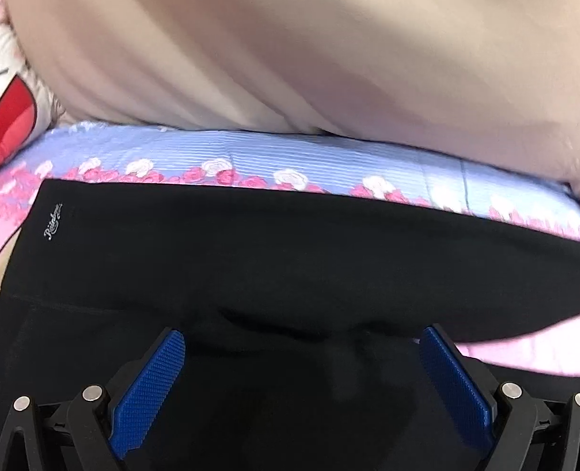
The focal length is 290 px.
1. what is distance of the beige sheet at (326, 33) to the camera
~0.222 m.
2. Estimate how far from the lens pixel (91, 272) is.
~0.202 m.
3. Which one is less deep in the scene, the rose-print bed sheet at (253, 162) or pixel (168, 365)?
Pixel (168, 365).
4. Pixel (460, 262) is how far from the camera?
~0.204 m.
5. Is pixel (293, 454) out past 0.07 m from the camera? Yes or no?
Yes.
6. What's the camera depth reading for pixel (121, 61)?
~0.290 m.
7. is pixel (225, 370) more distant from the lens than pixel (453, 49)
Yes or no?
No.
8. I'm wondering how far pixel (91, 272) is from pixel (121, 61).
~0.280 m.
